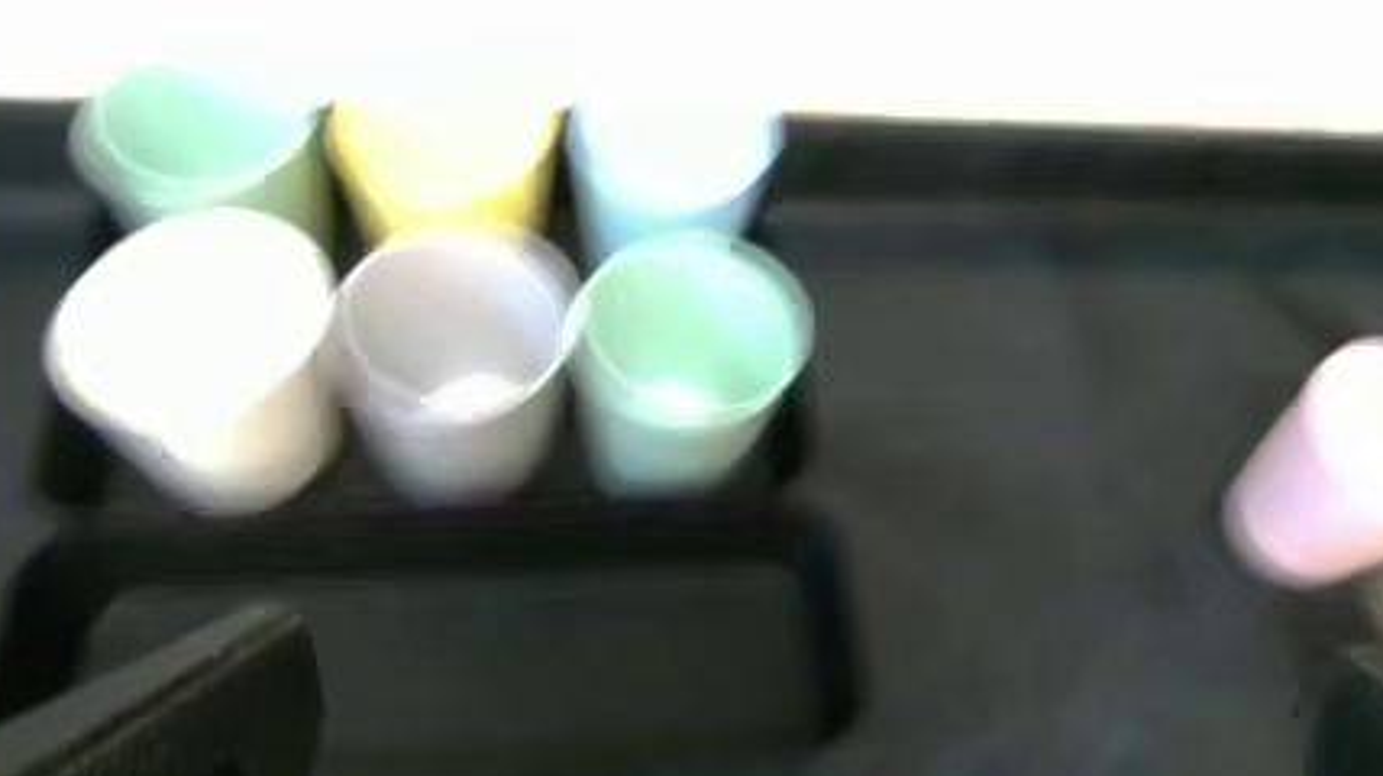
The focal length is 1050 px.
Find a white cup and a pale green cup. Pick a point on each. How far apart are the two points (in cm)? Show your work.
White cup: pixel (189, 321), depth ≈ 32.2 cm
Pale green cup: pixel (693, 308), depth ≈ 38.1 cm
Difference in the image plane ≈ 15.3 cm
Depth difference = 38.1 − 32.2 = 5.9 cm
Total distance = √(difference in the image plane² + depth difference²) = √(15.3² + 5.9²) = 16.4 cm
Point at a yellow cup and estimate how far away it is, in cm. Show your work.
Location: (441, 160)
Edge pixels: (342, 172), (555, 161)
Size in pixels = √((555 − 342)² + (172 − 161)²) = 213 px
Physical size ≈ 7.5 cm
Depth = focal length × physical size / size in pixels = 1050 × 7.5 / 213 = 37.0 cm
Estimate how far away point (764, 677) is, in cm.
38.3
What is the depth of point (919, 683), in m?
0.39
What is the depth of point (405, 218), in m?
0.37
